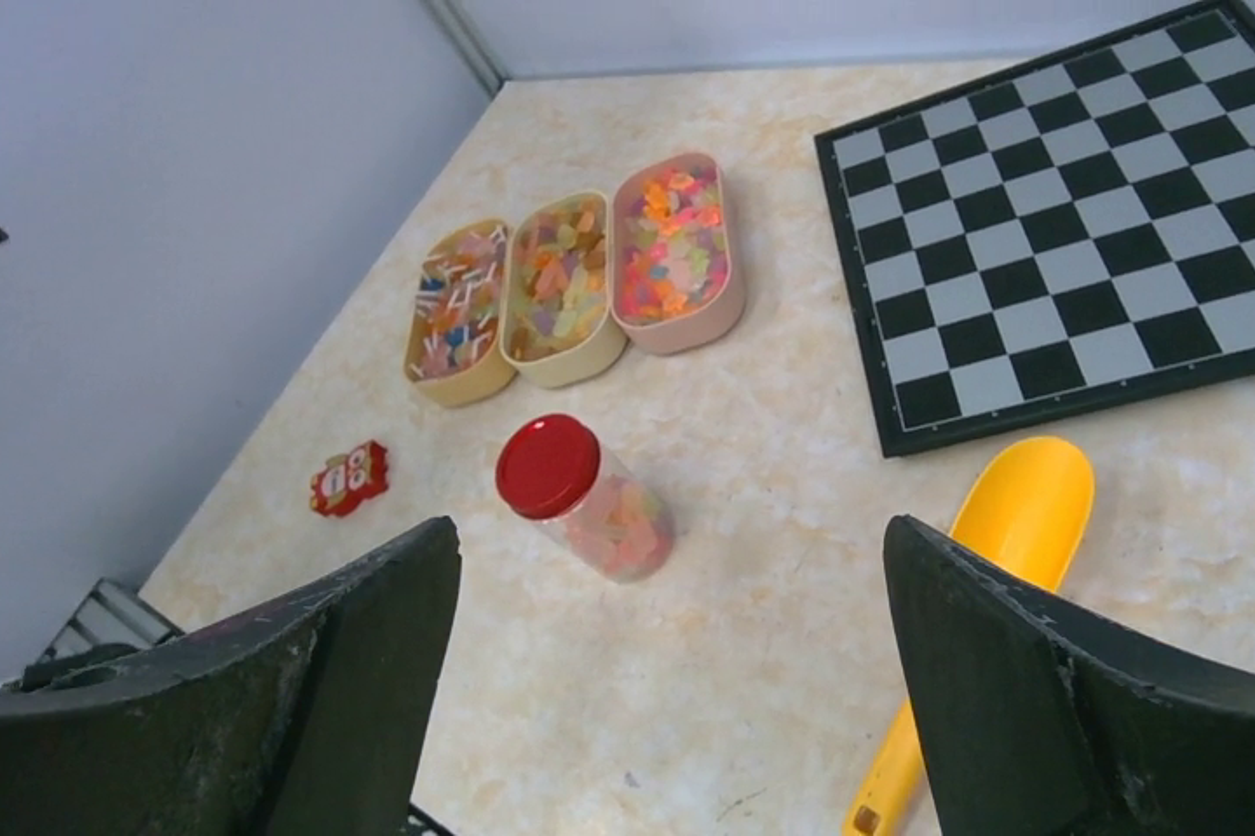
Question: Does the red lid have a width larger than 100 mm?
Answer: no

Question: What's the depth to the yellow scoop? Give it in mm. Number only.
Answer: 389

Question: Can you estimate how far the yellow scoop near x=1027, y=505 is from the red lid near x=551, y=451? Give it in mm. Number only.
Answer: 260

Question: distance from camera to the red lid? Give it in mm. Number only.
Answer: 434

